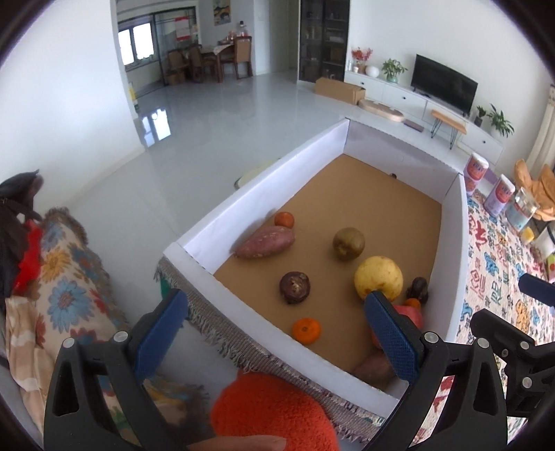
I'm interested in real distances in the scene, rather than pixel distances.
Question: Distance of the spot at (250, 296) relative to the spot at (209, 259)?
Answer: Roughly 7.3 cm in a straight line.

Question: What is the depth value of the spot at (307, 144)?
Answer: The spot at (307, 144) sits about 35.1 cm away.

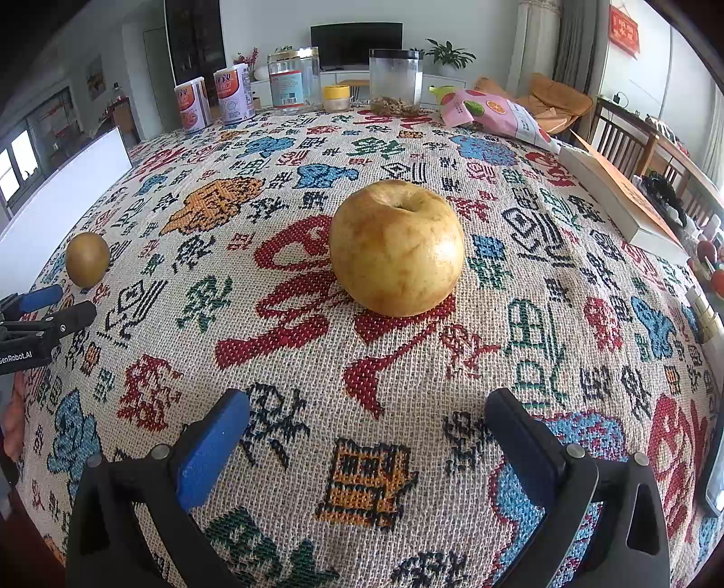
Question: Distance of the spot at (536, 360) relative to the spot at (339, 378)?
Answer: Roughly 9.9 cm in a straight line.

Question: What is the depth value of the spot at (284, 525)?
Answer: The spot at (284, 525) sits about 8.2 cm away.

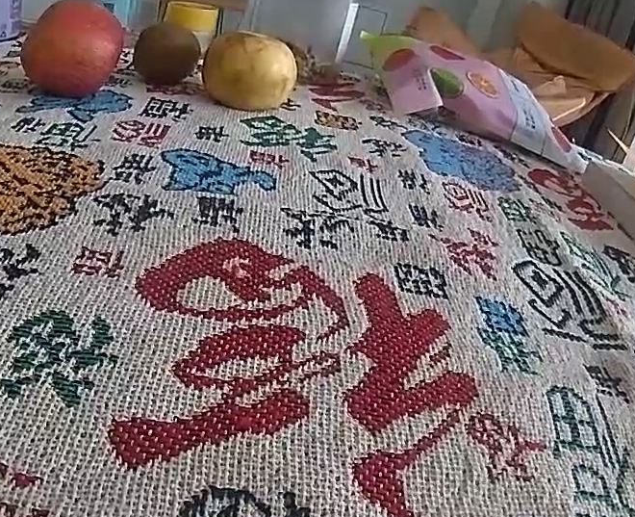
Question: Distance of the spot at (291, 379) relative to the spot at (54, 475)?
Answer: Roughly 8.0 cm in a straight line.

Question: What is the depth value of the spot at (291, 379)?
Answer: The spot at (291, 379) sits about 18.5 cm away.

